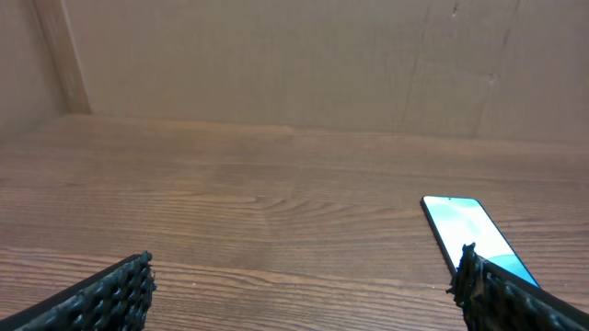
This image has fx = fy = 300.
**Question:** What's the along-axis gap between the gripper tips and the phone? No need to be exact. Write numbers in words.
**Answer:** two hundred twenty-six millimetres

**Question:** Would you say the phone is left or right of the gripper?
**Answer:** right

